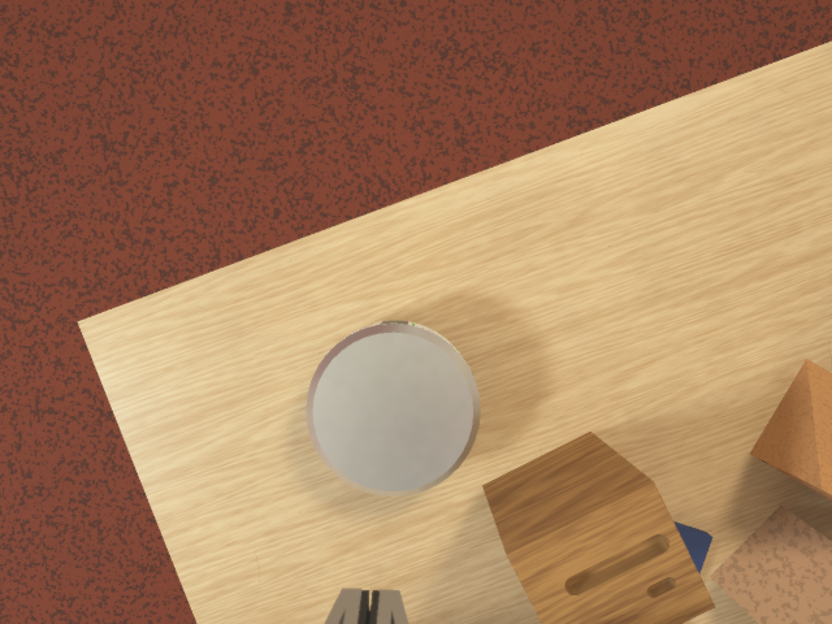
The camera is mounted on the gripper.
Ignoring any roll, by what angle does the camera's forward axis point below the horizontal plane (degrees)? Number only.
88
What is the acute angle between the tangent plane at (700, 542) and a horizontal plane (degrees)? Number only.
0
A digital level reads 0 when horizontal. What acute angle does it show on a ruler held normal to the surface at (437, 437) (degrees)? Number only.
90
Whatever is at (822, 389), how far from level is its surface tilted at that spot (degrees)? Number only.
41
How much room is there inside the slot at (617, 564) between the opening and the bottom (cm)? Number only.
0.8
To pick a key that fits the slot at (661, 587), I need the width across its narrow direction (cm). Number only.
0.5
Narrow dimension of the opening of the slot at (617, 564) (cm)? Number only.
0.8
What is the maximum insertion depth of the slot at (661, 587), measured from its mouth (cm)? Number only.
0.5
